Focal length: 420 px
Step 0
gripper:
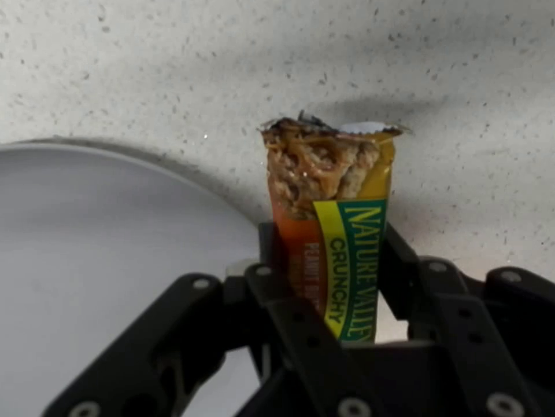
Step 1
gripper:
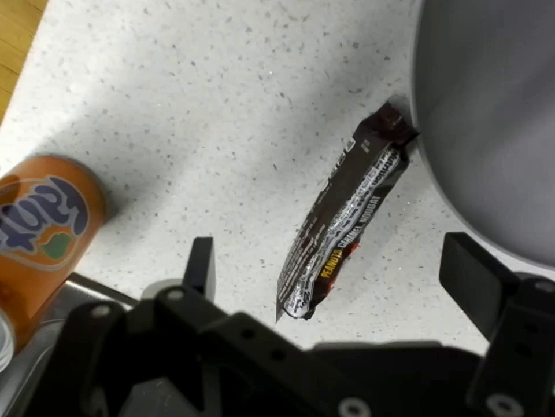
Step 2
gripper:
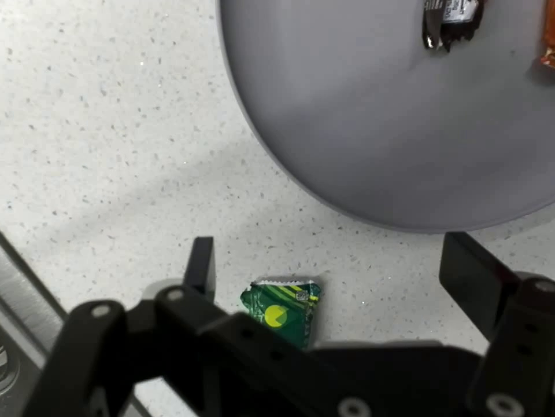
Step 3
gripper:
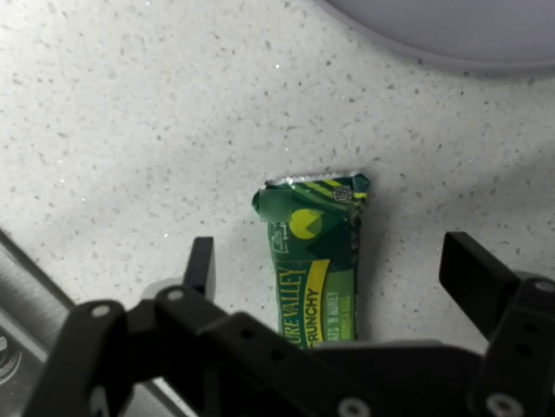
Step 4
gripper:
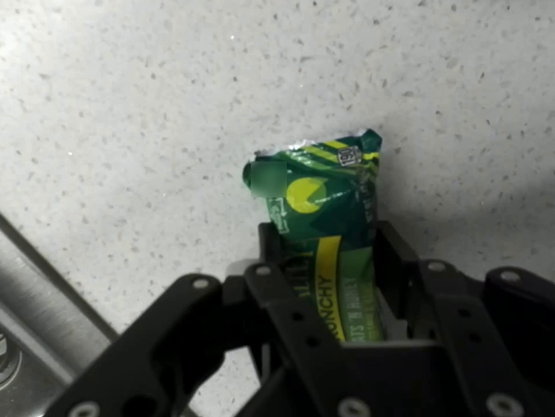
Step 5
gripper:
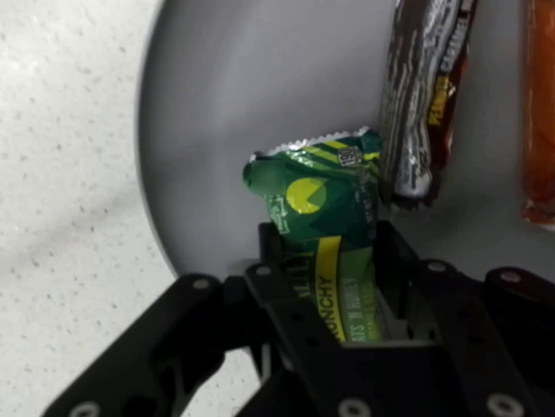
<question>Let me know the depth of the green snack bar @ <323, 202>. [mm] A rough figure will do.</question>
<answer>approximately 159 mm</answer>
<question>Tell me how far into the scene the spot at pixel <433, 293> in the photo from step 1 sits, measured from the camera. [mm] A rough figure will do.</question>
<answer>approximately 280 mm</answer>
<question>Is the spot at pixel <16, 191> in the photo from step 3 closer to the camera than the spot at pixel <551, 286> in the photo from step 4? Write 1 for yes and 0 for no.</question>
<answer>0</answer>
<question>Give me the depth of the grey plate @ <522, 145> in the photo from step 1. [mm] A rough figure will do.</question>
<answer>approximately 226 mm</answer>
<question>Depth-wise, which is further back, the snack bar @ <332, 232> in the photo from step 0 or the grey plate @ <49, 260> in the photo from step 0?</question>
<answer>the grey plate</answer>
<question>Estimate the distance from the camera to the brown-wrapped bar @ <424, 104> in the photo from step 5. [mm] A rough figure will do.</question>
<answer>approximately 171 mm</answer>
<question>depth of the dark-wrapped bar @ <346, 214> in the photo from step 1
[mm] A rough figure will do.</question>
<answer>approximately 216 mm</answer>
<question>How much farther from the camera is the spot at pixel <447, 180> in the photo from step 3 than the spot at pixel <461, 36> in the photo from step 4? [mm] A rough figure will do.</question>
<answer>42 mm</answer>
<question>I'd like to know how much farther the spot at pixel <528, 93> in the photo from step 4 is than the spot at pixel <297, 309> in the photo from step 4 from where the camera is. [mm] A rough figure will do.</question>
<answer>approximately 72 mm</answer>
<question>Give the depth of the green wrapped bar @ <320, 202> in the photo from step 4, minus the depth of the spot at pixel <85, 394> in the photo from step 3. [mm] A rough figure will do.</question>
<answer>82 mm</answer>
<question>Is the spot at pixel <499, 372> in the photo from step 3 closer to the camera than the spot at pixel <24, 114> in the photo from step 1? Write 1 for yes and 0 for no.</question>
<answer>1</answer>
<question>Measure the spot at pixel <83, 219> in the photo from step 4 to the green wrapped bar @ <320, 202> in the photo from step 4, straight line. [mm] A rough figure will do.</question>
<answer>approximately 106 mm</answer>
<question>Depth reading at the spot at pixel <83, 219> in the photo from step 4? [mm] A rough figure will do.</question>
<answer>approximately 184 mm</answer>
